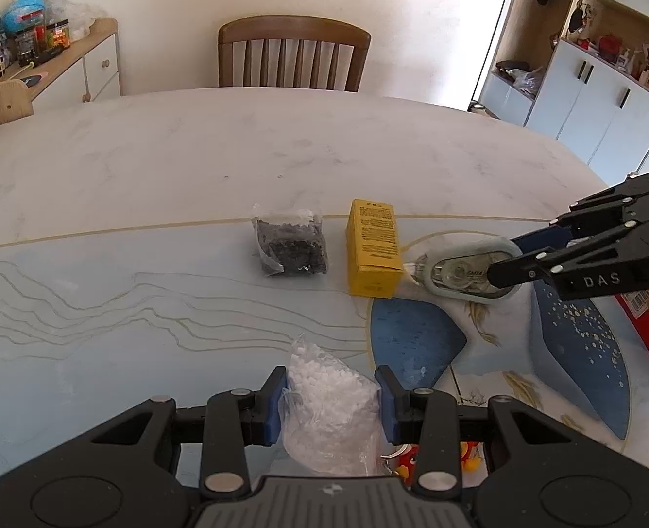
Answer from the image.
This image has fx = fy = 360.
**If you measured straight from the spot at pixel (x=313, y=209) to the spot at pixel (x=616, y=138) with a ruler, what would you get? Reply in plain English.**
As the crow flies, the spot at pixel (x=313, y=209) to the spot at pixel (x=616, y=138) is 229.1 cm.

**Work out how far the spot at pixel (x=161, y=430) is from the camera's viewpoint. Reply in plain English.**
The z-distance from the camera to the spot at pixel (x=161, y=430) is 7.6 cm.

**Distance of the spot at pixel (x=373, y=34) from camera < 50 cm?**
No.

